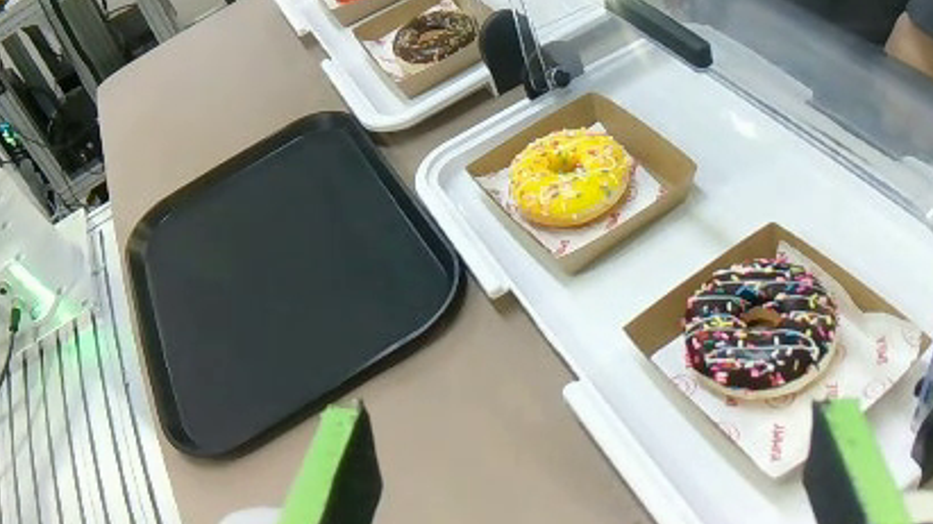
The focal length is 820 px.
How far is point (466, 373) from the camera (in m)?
0.535
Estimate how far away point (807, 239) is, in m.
0.544
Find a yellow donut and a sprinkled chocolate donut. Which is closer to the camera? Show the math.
Yellow donut: at (570, 173), depth: about 60.5 cm
Sprinkled chocolate donut: at (763, 318), depth: about 45.9 cm
Comparison: 45.9 < 60.5
Closer: sprinkled chocolate donut
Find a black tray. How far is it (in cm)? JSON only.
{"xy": [293, 264], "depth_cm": 65.4}
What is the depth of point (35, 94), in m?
2.382
